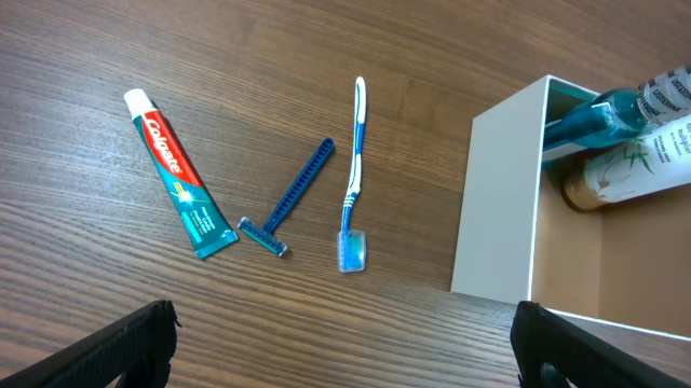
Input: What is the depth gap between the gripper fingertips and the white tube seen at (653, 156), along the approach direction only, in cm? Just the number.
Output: 21.1
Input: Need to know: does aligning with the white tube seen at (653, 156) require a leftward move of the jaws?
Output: No
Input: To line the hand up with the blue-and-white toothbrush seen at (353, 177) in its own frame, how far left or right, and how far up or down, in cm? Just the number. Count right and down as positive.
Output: (+0.7, +5.5)
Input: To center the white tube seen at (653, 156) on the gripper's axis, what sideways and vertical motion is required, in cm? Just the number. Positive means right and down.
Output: (+26.4, +2.9)
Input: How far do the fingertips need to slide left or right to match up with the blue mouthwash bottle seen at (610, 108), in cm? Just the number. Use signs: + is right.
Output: +18.9
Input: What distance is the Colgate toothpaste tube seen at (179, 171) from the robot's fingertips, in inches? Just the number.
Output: 9.1
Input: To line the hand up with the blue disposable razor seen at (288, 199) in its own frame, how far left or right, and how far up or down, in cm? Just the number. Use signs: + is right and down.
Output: (-4.9, +6.6)
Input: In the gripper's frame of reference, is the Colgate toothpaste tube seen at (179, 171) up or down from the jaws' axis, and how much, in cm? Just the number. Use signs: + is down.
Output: +3.4
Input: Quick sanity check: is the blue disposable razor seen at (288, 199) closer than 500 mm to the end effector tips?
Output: Yes
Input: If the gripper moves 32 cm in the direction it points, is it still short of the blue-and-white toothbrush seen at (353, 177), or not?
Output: No
